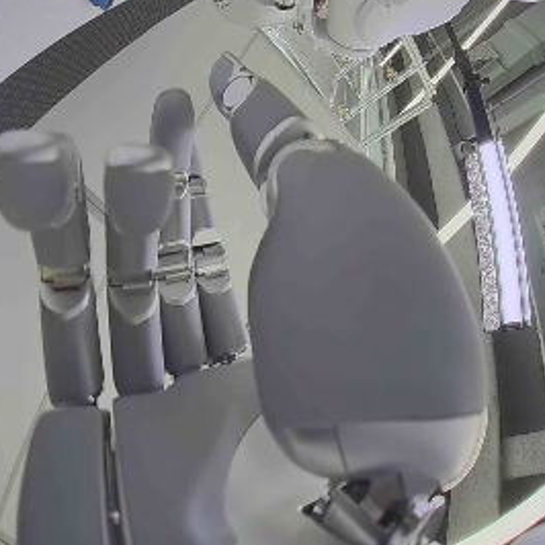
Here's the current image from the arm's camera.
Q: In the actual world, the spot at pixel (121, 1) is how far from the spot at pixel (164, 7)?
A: About 0.209 m.
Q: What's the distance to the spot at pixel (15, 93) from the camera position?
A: About 0.175 m.
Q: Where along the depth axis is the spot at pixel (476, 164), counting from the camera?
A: About 0.574 m.
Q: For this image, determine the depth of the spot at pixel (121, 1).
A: About 0.238 m.
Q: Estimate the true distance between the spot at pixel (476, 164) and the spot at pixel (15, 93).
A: About 0.878 m.
